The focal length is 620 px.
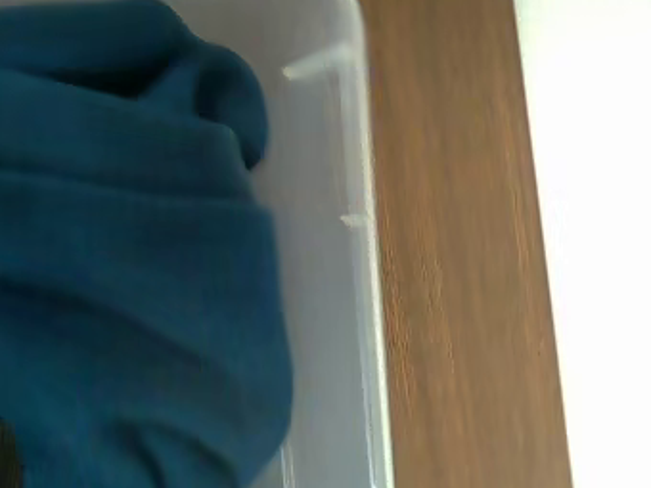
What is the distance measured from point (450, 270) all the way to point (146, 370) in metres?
0.215

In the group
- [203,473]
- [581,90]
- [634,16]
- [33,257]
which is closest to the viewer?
[33,257]

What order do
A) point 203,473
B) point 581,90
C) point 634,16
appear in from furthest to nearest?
point 581,90 > point 634,16 > point 203,473

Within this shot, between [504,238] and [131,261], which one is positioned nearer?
[131,261]

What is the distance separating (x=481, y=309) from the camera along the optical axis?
0.371 metres

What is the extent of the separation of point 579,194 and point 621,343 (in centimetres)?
9.0

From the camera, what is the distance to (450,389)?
0.355 metres

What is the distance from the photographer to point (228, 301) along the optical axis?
0.652 feet

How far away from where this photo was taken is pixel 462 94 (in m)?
0.366

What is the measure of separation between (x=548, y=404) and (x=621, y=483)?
0.194ft

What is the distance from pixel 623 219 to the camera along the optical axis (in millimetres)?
349

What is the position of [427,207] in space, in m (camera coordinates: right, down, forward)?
(0.058, -0.021, 0.351)

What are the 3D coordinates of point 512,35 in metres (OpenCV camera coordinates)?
(0.118, -0.132, 0.390)

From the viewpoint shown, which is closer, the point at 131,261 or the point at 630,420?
the point at 131,261

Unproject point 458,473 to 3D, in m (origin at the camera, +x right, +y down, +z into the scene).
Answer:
(0.075, 0.130, 0.355)

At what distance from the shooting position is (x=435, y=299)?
0.352m

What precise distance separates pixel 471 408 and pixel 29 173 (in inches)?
10.99

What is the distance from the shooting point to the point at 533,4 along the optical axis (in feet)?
1.236

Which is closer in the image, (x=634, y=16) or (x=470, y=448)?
(x=634, y=16)

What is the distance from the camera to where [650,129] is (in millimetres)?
327

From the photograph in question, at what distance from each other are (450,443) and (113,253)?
243mm

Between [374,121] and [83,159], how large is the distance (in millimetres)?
186

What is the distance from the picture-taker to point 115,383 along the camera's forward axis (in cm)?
18.0
